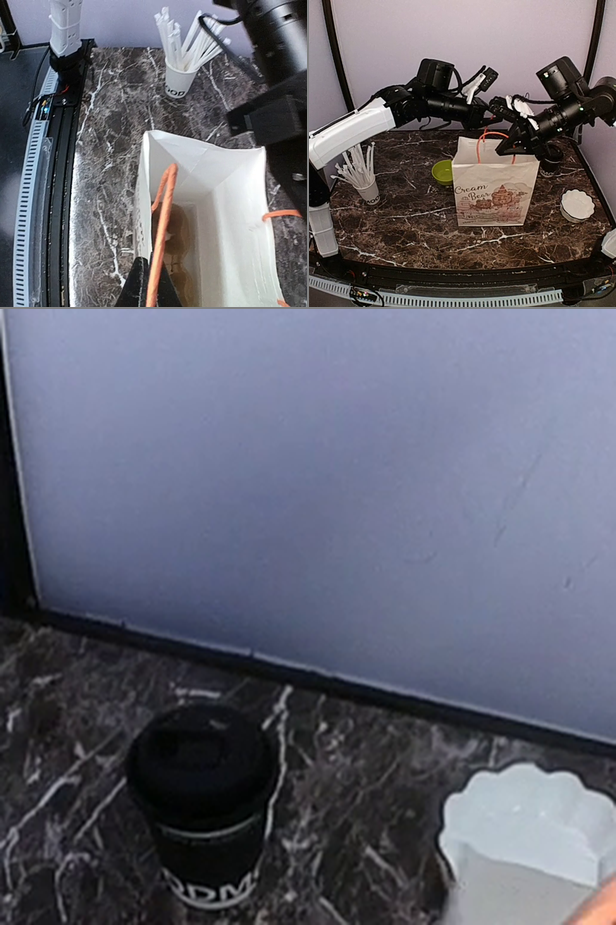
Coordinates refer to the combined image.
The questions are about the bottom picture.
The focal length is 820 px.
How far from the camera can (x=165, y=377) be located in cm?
63.5

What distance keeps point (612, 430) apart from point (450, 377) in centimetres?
12.2

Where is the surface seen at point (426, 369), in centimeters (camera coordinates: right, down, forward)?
(8.1, -17.8, 56.8)

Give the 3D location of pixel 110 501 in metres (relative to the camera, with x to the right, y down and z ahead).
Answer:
(-0.177, -0.105, 0.721)

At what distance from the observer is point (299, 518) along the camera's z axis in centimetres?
67.3

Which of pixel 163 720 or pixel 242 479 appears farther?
pixel 242 479

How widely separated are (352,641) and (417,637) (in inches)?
2.39

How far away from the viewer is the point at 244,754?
17.87 inches

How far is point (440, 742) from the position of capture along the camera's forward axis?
2.063 feet

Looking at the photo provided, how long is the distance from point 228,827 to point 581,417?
1.210ft

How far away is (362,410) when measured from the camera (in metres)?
0.603

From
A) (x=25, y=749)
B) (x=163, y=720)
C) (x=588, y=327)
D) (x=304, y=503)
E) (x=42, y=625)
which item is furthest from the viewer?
(x=42, y=625)

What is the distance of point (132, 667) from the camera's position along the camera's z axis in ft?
2.255

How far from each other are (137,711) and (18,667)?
4.91 inches

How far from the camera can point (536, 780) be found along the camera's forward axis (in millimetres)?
545

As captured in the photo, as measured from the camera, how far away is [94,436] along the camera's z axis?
68.9cm

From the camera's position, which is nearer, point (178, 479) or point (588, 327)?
point (588, 327)
